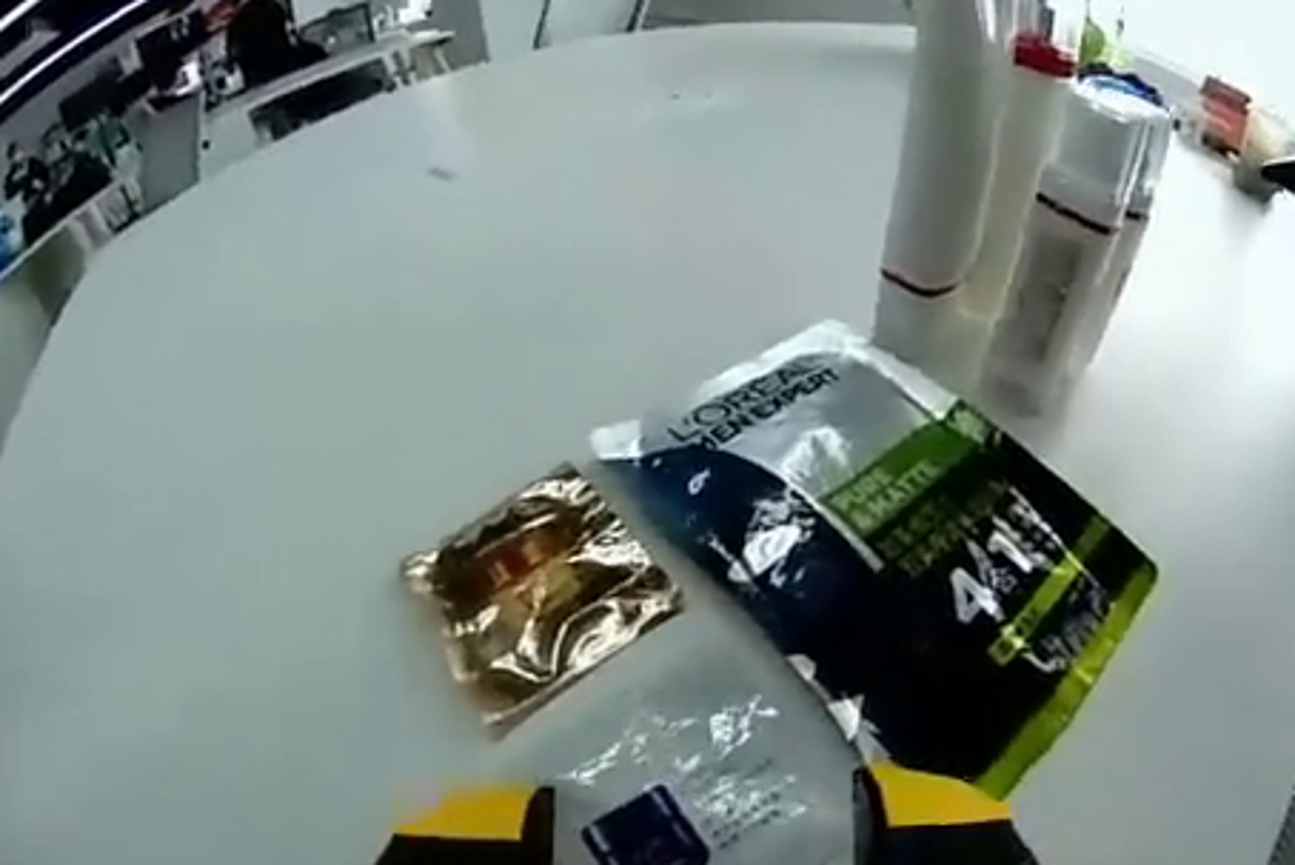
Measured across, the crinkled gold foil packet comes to 63 mm.
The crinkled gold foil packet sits 164 mm from the camera.
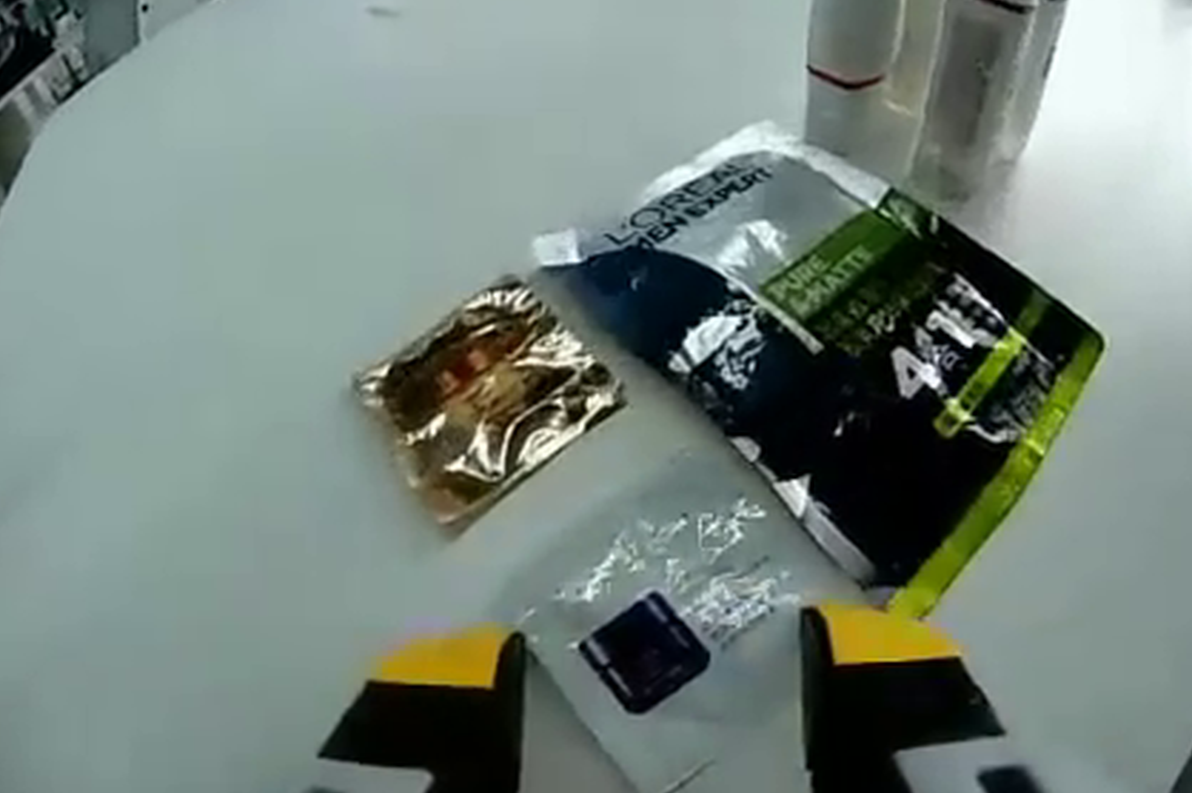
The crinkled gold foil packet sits 169 mm from the camera.
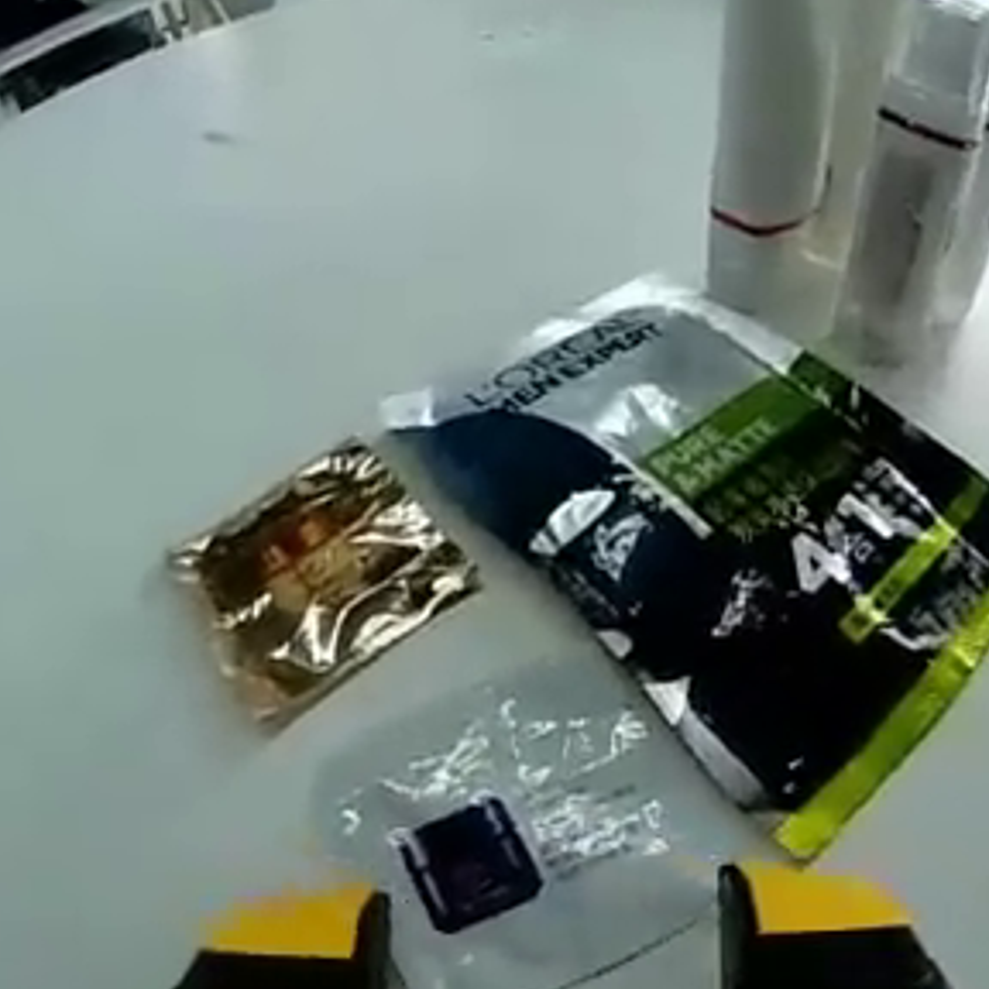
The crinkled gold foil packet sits 175 mm from the camera.
